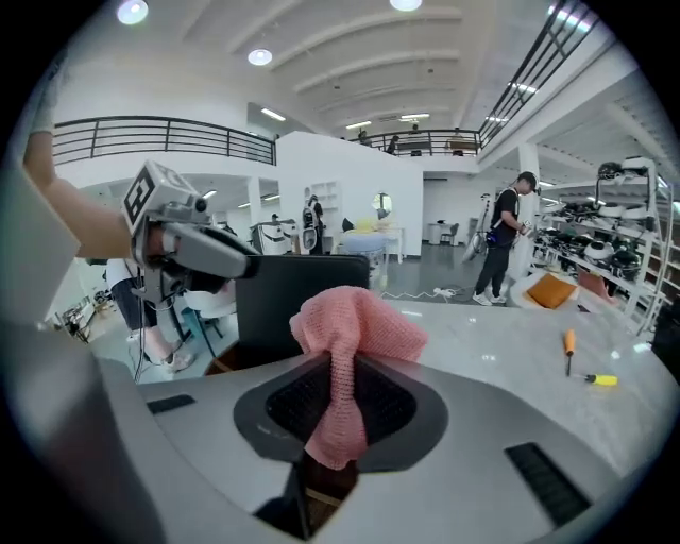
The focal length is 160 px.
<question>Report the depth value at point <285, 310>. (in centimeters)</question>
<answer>14.9 centimeters.</answer>
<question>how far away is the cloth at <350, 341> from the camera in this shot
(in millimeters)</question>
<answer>94 millimeters.</answer>
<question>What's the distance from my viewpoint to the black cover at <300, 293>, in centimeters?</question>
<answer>14.4 centimeters.</answer>
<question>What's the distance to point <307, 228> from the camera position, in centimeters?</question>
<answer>331.1 centimeters.</answer>
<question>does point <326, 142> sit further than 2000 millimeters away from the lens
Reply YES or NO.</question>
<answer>YES.</answer>
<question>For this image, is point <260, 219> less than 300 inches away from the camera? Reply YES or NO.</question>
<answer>YES.</answer>
